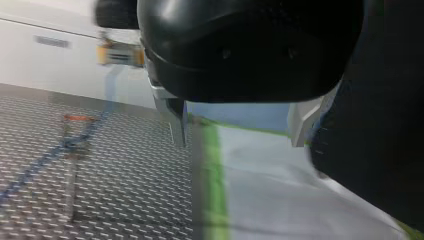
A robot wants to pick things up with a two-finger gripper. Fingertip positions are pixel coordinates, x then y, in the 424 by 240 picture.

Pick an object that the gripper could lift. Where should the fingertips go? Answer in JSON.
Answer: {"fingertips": [[44, 147], [104, 131]]}

